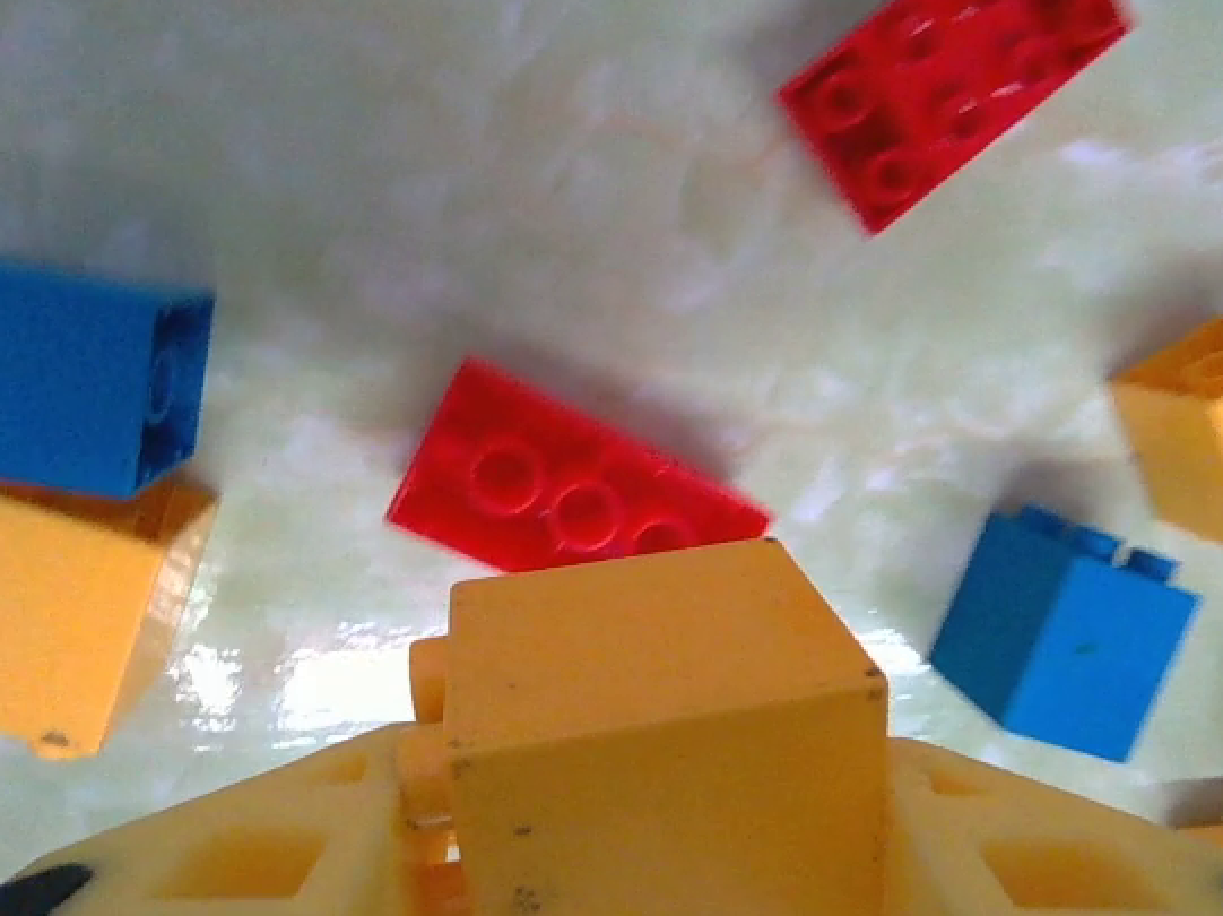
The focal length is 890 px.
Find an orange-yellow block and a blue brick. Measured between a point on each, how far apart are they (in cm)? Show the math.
Orange-yellow block: at (55, 609), depth ≈ 14.0 cm
Blue brick: at (55, 372), depth ≈ 13.3 cm
Difference across the image ≈ 3.7 cm
Depth difference = 14.0 - 13.3 = 0.7 cm
Straight-line distance = √(difference across the image² + depth difference²) = √(3.7² + 0.7²) = 3.8 cm
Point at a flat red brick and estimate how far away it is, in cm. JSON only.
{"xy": [575, 485], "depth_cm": 16.1}
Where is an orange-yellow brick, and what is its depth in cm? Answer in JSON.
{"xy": [656, 722], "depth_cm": 7.3}
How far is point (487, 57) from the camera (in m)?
0.164
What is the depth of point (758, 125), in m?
0.175
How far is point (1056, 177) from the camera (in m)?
0.188
